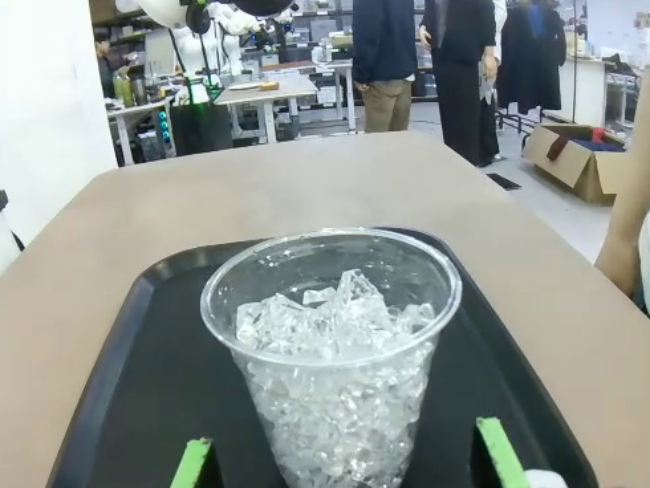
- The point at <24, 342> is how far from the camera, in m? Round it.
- 0.33 meters
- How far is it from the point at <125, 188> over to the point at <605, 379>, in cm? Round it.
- 66 centimeters
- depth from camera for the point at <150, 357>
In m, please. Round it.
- 0.29 meters
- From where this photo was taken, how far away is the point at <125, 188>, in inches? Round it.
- 27 inches
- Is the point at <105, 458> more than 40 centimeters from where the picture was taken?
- no
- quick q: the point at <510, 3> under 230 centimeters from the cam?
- no
